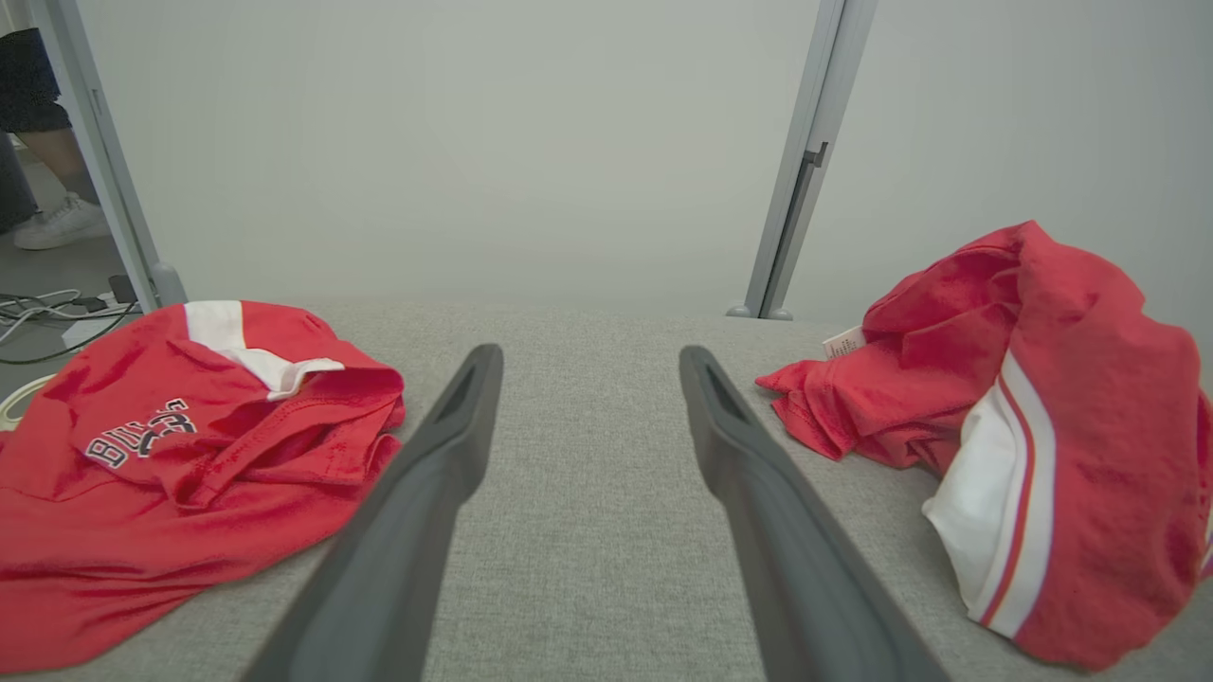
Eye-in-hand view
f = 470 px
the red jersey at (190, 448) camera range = 21.5 centimeters.
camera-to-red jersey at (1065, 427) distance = 19.8 centimeters.
